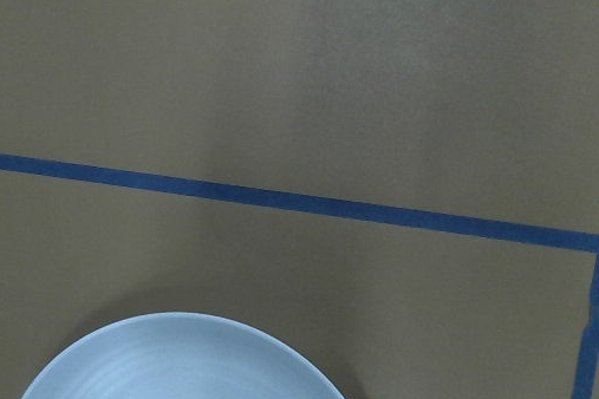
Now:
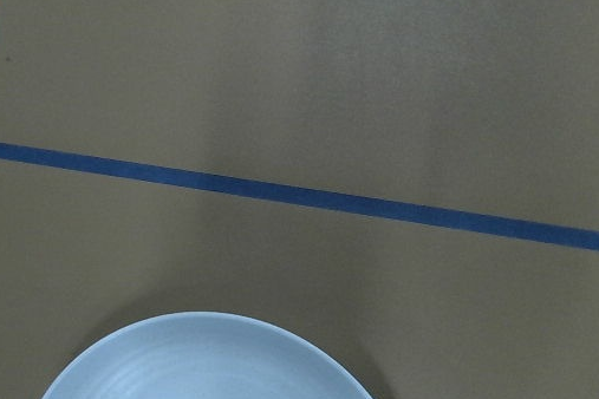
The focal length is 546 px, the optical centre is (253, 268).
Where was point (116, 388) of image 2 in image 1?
[95, 390]
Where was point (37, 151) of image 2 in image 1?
[16, 159]
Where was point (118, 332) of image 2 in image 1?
[96, 334]
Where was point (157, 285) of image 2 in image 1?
[135, 288]
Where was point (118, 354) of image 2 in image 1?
[97, 356]
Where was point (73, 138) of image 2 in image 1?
[52, 146]
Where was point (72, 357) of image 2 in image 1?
[52, 360]
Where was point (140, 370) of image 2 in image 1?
[118, 371]
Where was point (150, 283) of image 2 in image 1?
[128, 287]
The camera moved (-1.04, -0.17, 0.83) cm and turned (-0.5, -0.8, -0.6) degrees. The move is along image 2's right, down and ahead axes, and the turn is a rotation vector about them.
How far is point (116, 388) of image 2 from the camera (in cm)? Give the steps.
Same point in image 1: (95, 390)
Lens distortion: small
Without the rotation = (95, 390) rotated by (0.5, 0.8, 0.6) degrees = (102, 383)
Shift in x = 102 - 116 = -14 px
Pixels from centre = 102 - 253 = -151 px
Depth = (focal length × move right - pixels from centre × move ahead) / shift = (546 × (-1.04) - (-151) × 0.83) / (-14) = (-567.84 - (-125.33)) / (-14) = -442.51 / (-14) = 31.6 cm
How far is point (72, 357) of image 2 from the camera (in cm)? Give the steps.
Same point in image 1: (52, 360)
Lens distortion: small
Without the rotation = (52, 360) rotated by (0.5, 0.8, 0.6) degrees = (60, 353)
Shift in x = 60 - 72 = -12 px
Pixels from centre = 60 - 253 = -193 px
Depth = (focal length × move right - pixels from centre × move ahead) / shift = (546 × (-1.04) - (-193) × 0.83) / (-12) = (-567.84 - (-160.19)) / (-12) = -407.65 / (-12) = 34.0 cm
